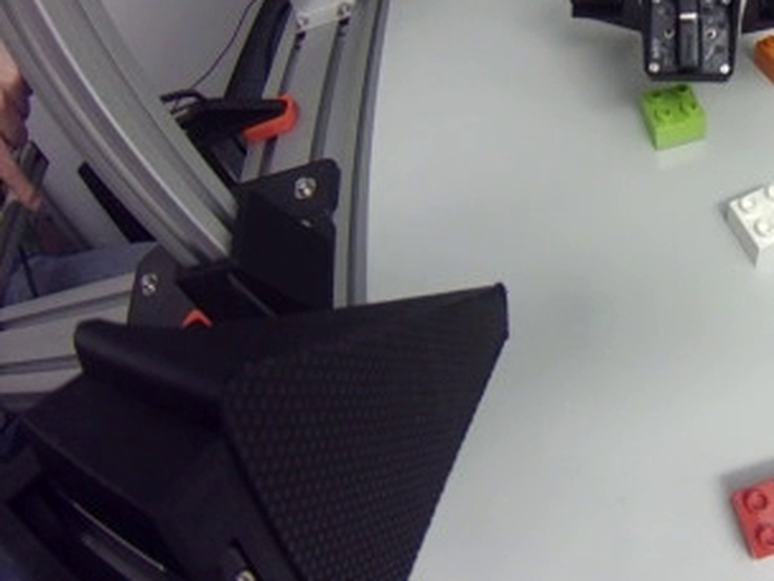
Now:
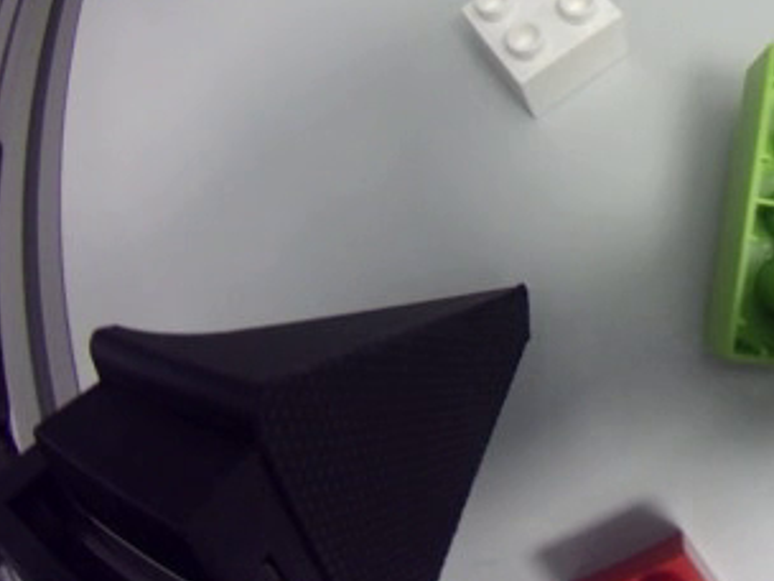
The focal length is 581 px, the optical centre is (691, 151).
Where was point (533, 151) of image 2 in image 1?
[753, 282]
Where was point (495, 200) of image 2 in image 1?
[731, 301]
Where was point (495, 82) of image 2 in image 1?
[737, 243]
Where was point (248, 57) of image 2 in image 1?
[569, 185]
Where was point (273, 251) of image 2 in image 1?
[589, 301]
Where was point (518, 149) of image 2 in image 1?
[745, 279]
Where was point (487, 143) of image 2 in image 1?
[729, 273]
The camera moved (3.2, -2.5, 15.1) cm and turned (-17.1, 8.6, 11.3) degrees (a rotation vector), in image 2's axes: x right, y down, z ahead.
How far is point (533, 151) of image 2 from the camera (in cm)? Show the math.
In image 1: (753, 282)
Lens distortion: small
With the camera's turn undone = (753, 282) rotated by (17.1, -8.6, -11.3) degrees = (672, 101)
Parallax in x = 672 - 533 = 139 px
Pixels from centre = 672 - 691 = -19 px
Depth = (focal length · move right - pixels from centre · move ahead) / parallax = (581 · 3.2 - (-19) · 15.1) / 139 = (1859.2 - (-286.9)) / 139 = 2146.1 / 139 = 15.4 cm
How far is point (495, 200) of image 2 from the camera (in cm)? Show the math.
In image 1: (731, 301)
Lens distortion: too large to triangulate
Estimated depth ≈ 14.0 cm
